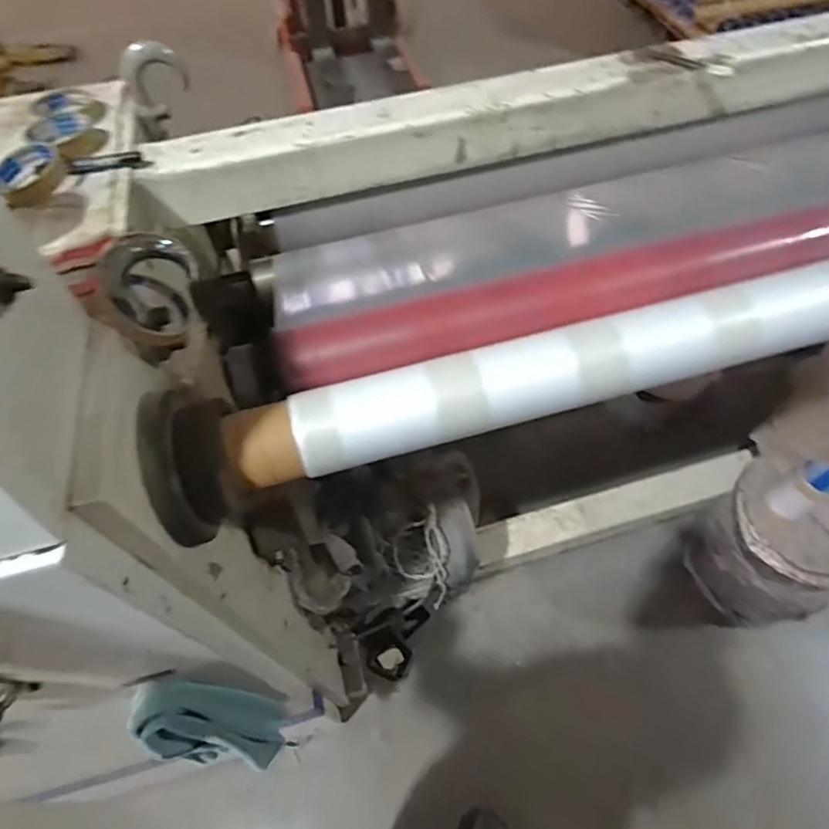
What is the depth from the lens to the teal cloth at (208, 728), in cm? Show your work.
Edge pixels: (128, 722), (285, 740)
Actual size across the line of sight ≈ 22.3 cm
Size in pixels = √((285 - 128)² + (740 - 722)²) = 158 px
Focal length ≈ 530 px
Depth = focal length × actual size / size in pixels = 530 × 22.3 / 158 = 74.8 cm
